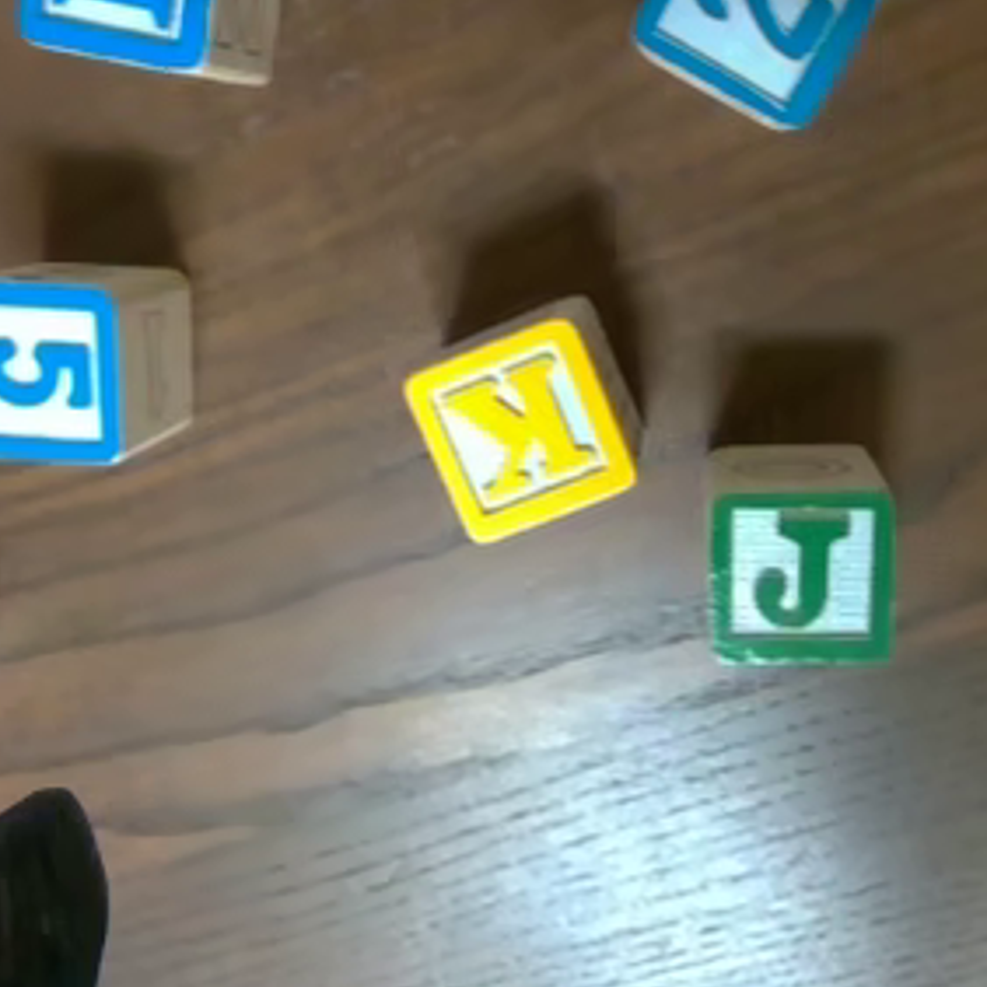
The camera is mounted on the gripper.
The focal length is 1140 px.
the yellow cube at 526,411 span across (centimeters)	3.3
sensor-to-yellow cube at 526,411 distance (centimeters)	18.3
